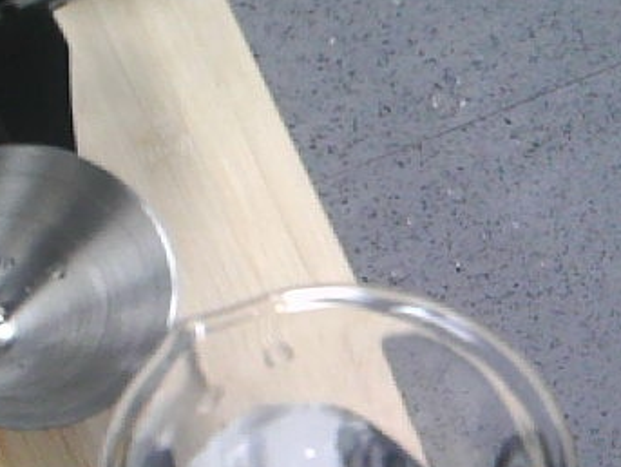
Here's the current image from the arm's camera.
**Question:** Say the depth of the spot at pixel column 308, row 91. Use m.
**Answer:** 0.353 meters

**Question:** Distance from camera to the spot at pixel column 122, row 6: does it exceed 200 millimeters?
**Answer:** yes

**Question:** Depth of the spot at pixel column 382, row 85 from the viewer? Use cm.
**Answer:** 37.0 centimeters

